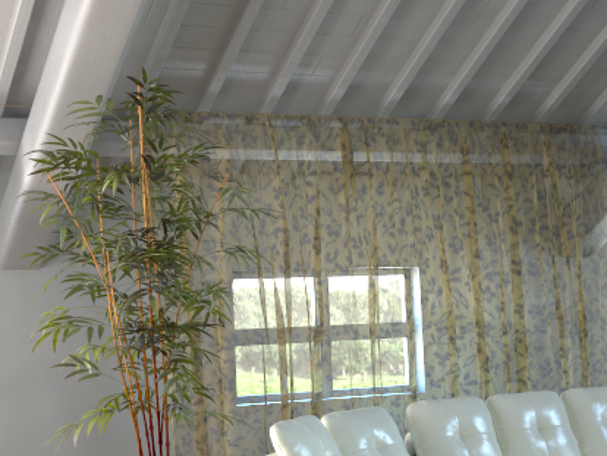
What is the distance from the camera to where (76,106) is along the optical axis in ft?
23.2

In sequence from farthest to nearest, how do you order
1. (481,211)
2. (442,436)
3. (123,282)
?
(481,211), (123,282), (442,436)

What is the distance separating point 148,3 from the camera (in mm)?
7352

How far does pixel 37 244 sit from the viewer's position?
8.24 m

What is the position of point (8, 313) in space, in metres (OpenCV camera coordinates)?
(-1.89, 0.54, 8.42)

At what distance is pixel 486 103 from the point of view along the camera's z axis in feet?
29.7

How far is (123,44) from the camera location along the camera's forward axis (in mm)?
6699

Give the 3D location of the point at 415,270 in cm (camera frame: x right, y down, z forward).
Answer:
(115, 43, 1333)

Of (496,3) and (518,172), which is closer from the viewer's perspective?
(496,3)

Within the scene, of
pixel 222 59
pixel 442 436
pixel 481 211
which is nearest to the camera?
pixel 442 436

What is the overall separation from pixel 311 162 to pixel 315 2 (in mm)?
6096

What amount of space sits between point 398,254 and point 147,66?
549cm

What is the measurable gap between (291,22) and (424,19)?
2.86ft

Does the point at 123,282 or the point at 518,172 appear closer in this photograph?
the point at 123,282

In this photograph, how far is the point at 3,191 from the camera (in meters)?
8.47

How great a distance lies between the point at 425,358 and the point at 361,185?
197 centimetres

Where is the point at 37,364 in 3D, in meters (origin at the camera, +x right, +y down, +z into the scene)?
(-1.71, 0.88, 8.46)

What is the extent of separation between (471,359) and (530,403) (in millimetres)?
6989

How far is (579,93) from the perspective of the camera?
9.21 meters

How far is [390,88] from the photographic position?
8.60m

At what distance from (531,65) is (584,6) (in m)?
0.56

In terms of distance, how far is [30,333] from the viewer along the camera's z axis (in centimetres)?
846

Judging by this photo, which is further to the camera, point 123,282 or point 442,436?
point 123,282
